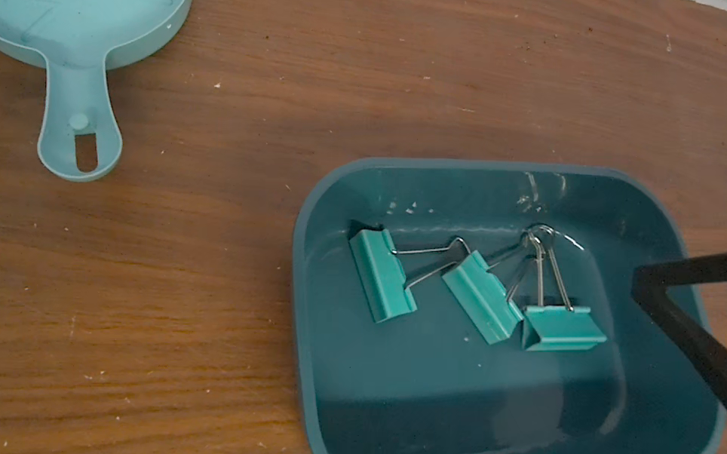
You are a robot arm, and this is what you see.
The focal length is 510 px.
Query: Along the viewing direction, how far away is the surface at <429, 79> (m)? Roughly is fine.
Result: 0.39 metres
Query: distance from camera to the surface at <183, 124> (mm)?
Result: 308 millimetres
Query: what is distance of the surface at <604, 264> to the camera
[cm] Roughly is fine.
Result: 37 centimetres
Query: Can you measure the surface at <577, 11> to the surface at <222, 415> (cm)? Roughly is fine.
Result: 44 centimetres
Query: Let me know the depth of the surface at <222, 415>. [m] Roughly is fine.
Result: 0.27 metres
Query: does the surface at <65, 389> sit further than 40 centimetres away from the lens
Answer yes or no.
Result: no
